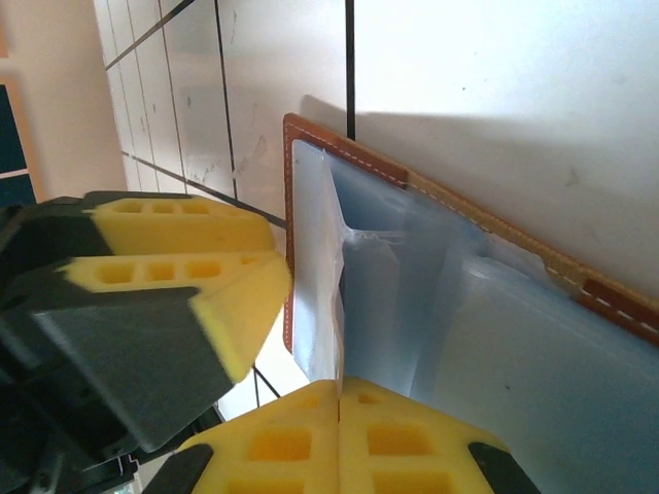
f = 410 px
Question: How much distance separates the camera from the point at x=84, y=19 in mm? No need to be exact. Number only.
Answer: 507

Question: What's the distance from my viewpoint to the point at x=347, y=36 in mm? No need to be exact. Number only.
Answer: 111

Question: quick check: the point at x=128, y=38 or the point at x=568, y=239 closer to cam?
Answer: point at x=568, y=239

Question: The point at x=373, y=272 further away than the point at x=97, y=188? (Y/N)
Answer: N

Question: how far the point at x=84, y=19 from the point at x=128, y=38
Report lengths in mm. No need to be exact. Number only.
Answer: 230

Question: Estimate depth: the point at x=300, y=105. Report lengths in mm. No need to be exact. Number only.
Answer: 139

